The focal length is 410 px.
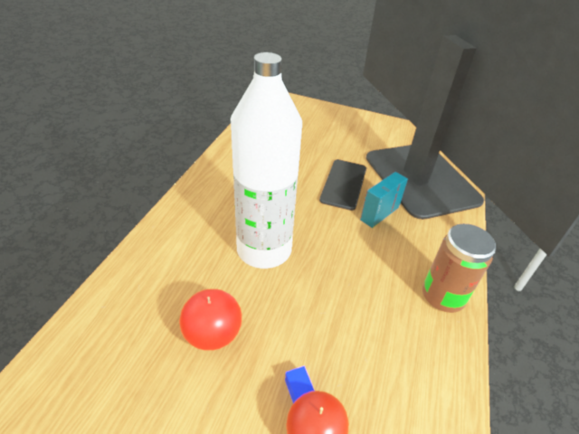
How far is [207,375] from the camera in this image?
51.5 centimetres

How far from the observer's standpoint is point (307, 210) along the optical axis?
2.453 ft

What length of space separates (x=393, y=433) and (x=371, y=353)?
10.2 cm

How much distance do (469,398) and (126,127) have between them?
2131mm

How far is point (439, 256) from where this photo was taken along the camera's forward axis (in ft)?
1.832

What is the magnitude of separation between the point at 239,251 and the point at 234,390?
21.4cm

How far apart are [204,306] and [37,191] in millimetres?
1627

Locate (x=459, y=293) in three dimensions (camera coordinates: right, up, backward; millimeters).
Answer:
(236, -106, -559)

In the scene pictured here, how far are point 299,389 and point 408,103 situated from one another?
23.52 inches

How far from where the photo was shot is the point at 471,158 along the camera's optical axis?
68.2cm

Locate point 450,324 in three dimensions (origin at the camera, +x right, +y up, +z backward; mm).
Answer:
(233, -155, -583)

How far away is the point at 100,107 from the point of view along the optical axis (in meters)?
2.340

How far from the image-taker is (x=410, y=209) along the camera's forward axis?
0.750 meters

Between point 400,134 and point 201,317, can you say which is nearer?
point 201,317

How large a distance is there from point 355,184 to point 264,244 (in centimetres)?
27.1

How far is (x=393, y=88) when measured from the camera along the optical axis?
86.5 centimetres

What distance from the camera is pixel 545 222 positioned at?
0.565 metres

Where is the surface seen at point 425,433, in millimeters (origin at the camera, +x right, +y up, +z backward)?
(159, -253, -473)

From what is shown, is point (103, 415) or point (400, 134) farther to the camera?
point (400, 134)

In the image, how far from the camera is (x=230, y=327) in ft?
1.661
